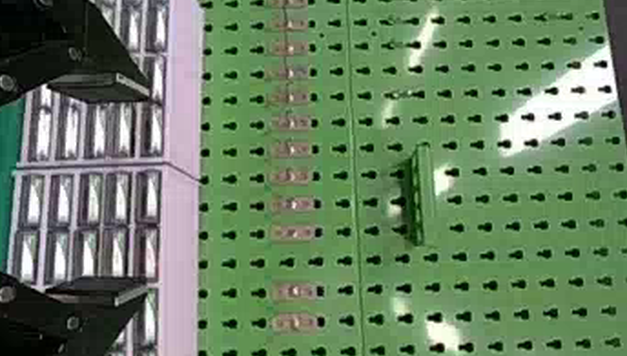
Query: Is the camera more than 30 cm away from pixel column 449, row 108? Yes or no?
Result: Yes.
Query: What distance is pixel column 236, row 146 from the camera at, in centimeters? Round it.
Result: Relative to the camera, pixel column 236, row 146 sits at a depth of 72 cm.
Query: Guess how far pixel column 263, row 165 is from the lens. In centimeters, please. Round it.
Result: Looking through the camera, pixel column 263, row 165 is about 71 cm away.
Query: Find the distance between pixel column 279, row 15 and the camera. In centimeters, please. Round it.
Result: From where the picture was taken, pixel column 279, row 15 is about 77 cm away.
